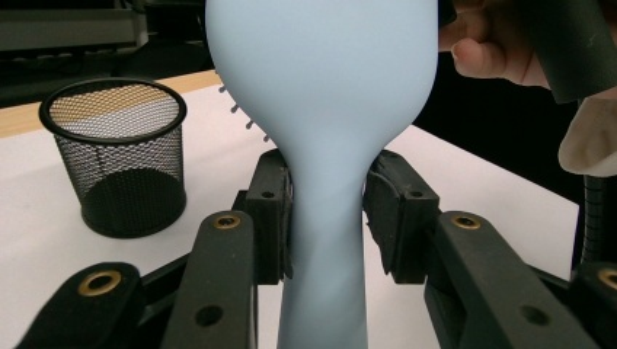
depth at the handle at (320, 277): 0.093 m
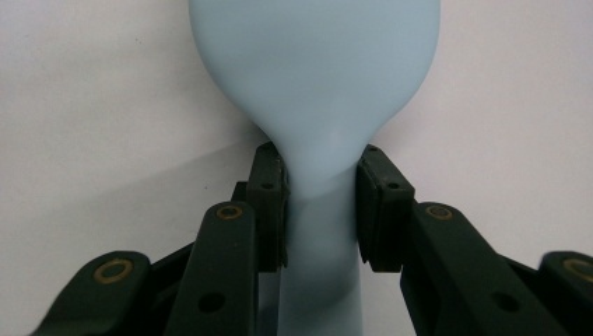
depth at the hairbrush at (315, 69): 0.074 m
